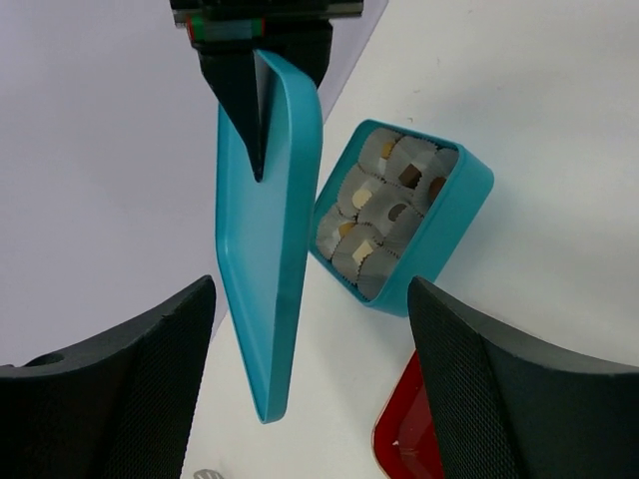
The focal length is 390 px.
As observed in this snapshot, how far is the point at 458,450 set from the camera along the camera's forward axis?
0.332 feet

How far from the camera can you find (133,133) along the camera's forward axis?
578 mm

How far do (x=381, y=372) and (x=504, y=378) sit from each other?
1.186ft

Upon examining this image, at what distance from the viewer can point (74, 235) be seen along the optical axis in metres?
0.59

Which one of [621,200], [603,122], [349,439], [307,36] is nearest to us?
[307,36]

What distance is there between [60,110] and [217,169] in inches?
14.45

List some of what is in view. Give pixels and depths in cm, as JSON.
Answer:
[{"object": "flat teal plastic lid", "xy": [265, 260], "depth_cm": 23.3}, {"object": "grey-white crinkled paper cups", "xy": [371, 262], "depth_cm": 44.9}, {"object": "teal rounded-square plastic box", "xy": [454, 215], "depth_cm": 37.9}]

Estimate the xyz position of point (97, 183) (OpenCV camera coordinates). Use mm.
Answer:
(-334, -88, 581)

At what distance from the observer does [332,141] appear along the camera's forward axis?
644 millimetres

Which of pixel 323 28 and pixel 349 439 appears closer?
pixel 323 28

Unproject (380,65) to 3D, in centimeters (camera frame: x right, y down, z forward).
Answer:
(9.4, -27.5, 60.9)

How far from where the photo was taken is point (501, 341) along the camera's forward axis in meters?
0.09

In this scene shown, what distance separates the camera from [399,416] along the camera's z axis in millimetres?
381

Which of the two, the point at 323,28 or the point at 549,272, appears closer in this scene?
the point at 323,28

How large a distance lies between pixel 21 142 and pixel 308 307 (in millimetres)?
447

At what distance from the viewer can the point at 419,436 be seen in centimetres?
36.0

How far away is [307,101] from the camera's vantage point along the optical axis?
0.420ft

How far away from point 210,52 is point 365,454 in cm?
39.2
